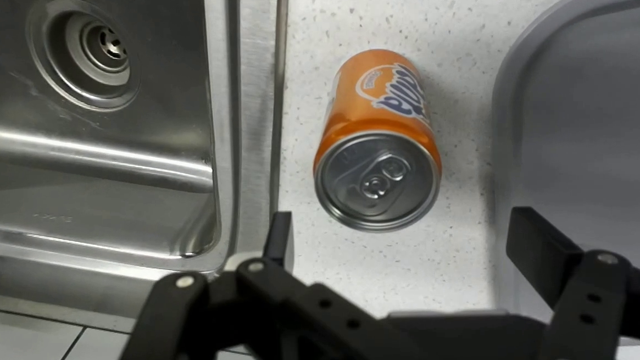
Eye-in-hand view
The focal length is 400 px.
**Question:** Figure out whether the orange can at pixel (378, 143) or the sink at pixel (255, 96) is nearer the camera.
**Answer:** the orange can

